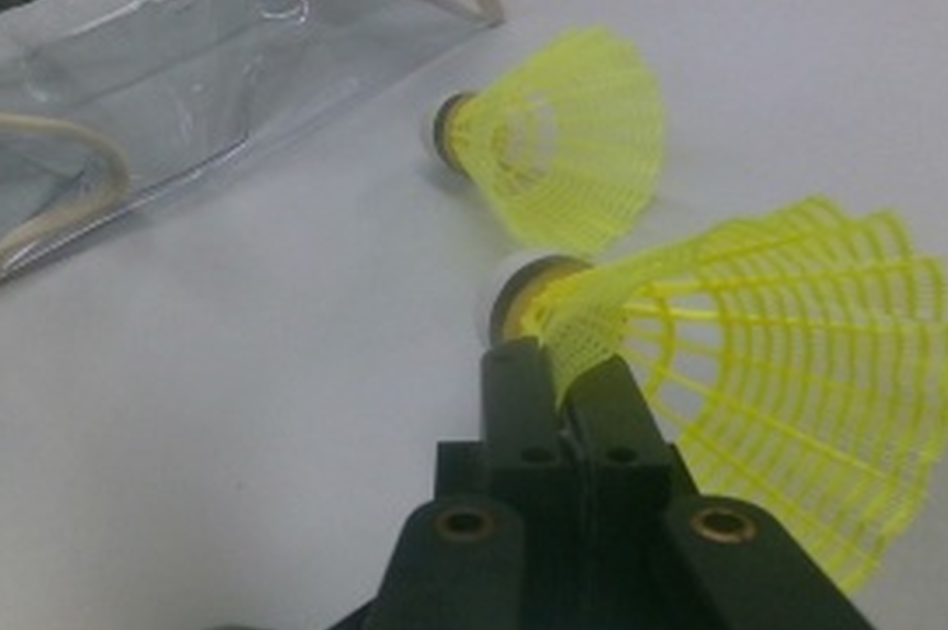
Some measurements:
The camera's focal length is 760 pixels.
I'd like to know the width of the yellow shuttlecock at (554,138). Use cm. 6.0 centimeters
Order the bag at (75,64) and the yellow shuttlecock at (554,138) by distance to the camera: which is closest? the yellow shuttlecock
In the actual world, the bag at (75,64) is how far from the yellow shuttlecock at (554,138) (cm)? 28.3 centimeters
